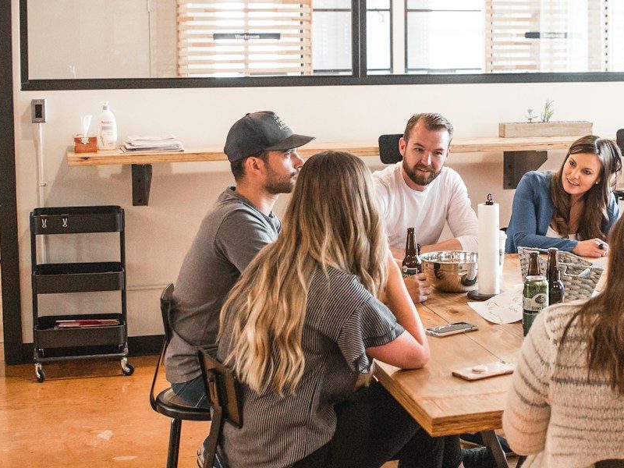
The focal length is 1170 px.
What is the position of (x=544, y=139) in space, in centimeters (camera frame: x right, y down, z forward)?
(105, -43, 525)

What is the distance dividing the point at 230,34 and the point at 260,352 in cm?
309

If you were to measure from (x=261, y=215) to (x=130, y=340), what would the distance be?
2.65 meters

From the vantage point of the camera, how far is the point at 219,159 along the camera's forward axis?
4.88 metres

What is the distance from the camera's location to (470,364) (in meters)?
2.39

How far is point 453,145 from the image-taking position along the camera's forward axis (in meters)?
5.13

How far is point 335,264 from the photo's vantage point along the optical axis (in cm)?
234

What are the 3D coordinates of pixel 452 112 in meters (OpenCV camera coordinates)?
(0.65, -0.56, 5.40)

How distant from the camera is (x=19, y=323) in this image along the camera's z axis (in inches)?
205

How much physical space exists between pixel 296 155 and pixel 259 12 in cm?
229

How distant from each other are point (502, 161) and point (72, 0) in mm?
2038

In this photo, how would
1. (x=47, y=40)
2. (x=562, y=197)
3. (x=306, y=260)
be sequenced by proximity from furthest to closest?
1. (x=47, y=40)
2. (x=562, y=197)
3. (x=306, y=260)

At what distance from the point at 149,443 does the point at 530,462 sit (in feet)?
7.40

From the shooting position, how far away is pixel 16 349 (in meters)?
5.23

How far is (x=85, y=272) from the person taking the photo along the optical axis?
16.4ft

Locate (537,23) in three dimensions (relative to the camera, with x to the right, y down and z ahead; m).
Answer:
(1.06, -0.99, 5.46)

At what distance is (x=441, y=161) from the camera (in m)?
4.01

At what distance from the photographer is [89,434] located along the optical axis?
4.18 meters

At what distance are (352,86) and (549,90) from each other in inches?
37.3

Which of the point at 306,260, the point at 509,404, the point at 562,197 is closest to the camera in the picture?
the point at 509,404

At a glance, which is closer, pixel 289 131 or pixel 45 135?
pixel 289 131

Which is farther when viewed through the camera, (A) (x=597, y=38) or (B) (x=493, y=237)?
(A) (x=597, y=38)

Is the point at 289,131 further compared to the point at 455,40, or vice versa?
the point at 455,40
